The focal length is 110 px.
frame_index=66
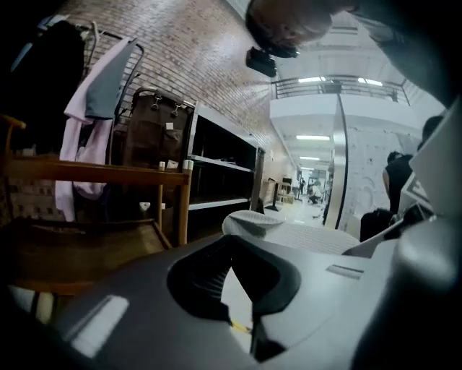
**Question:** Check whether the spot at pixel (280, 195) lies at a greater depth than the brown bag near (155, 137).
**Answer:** yep

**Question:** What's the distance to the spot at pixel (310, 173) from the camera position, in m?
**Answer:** 4.09

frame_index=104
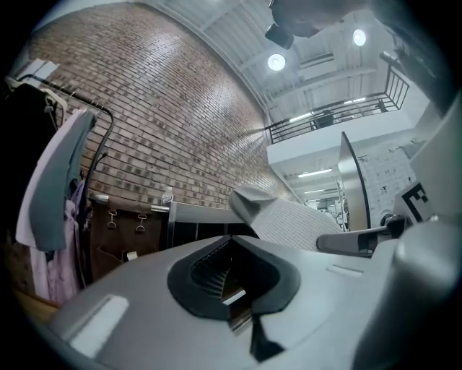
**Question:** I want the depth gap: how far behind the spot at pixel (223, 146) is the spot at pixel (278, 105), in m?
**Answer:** 2.55

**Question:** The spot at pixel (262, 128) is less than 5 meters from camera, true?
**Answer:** yep

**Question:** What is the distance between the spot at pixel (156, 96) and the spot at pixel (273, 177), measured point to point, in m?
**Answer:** 3.14

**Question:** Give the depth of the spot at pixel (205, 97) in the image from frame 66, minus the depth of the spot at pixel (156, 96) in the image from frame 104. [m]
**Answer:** 0.27

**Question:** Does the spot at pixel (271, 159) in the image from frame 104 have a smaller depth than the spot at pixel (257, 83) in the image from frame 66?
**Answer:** nope

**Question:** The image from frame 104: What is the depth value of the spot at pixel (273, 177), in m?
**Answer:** 3.11

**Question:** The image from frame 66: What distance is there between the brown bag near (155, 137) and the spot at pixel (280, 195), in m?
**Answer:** 3.75

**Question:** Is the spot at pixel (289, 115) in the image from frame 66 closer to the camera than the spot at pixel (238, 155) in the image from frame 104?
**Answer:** nope

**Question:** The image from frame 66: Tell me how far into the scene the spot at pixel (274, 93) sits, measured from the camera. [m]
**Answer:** 2.98

